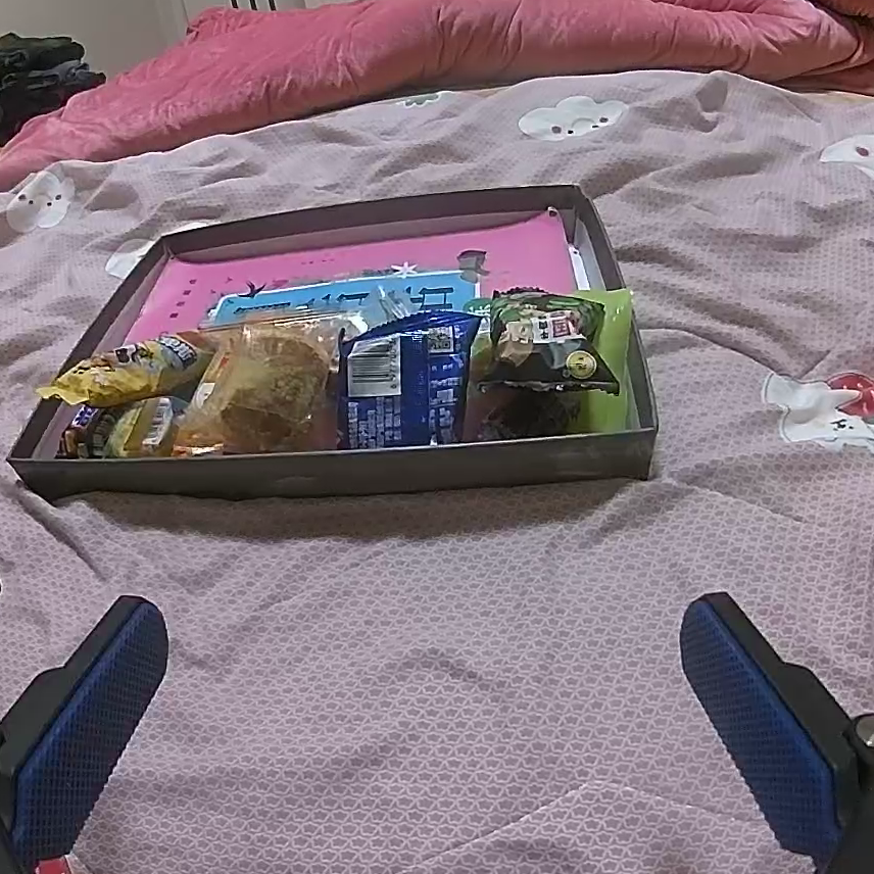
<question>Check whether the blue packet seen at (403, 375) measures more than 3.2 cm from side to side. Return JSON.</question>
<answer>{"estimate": true}</answer>
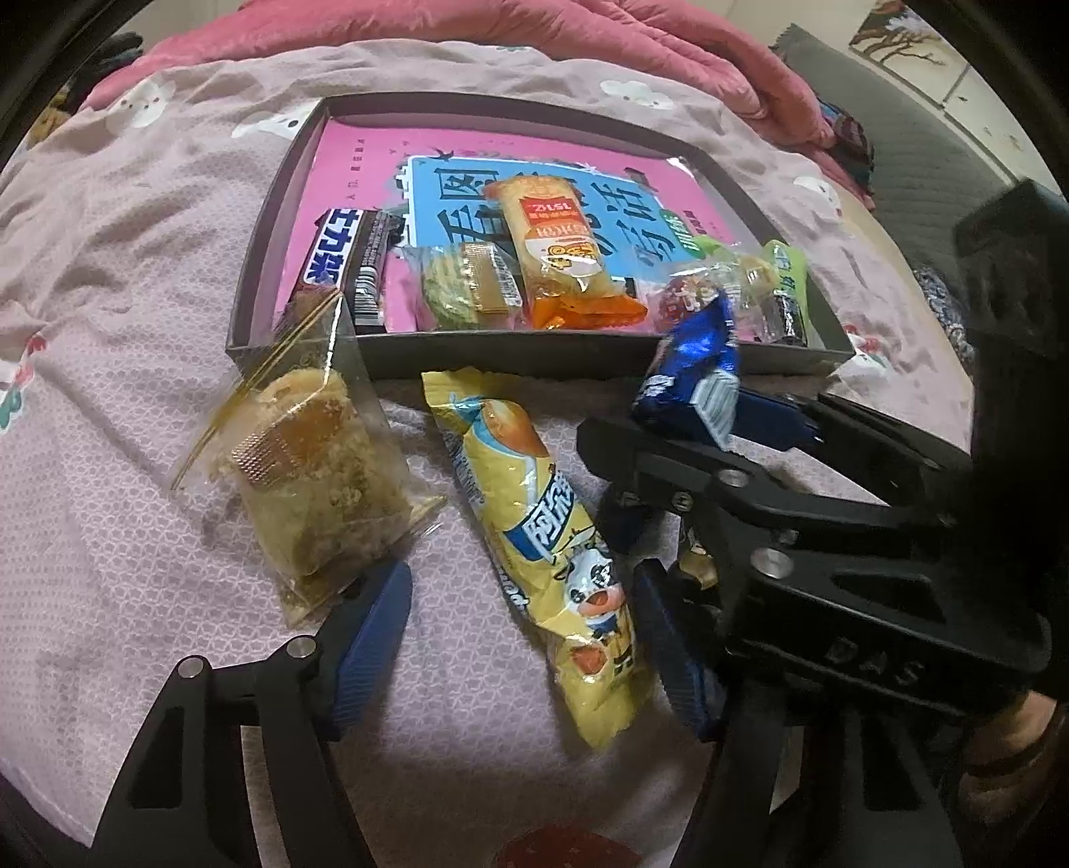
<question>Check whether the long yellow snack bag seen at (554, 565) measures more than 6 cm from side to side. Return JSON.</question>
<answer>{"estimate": false}</answer>
